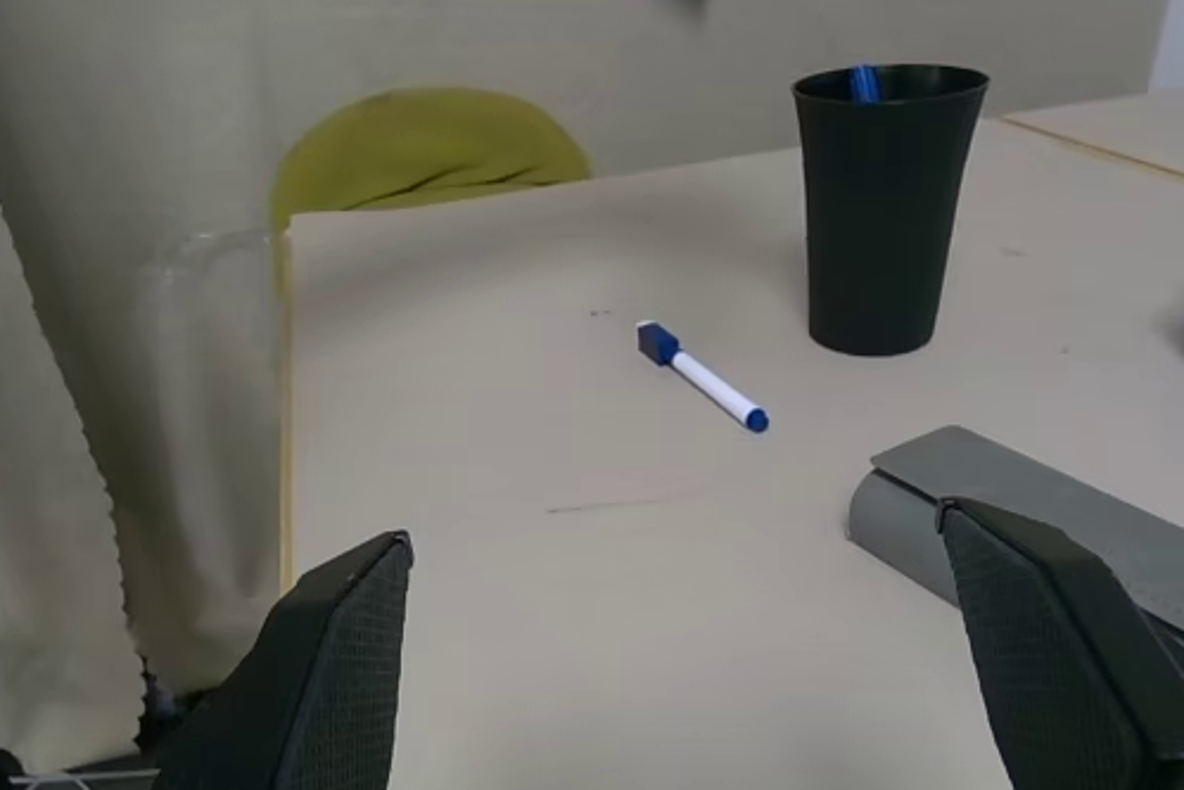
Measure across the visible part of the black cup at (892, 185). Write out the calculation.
Physical size ≈ 12.8 cm
Edge pixels: (892, 67), (892, 354)
Size in pixels = 354 − 67 = 287 px
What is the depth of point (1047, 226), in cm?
54.4
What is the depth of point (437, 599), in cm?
30.7
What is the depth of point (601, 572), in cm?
31.1
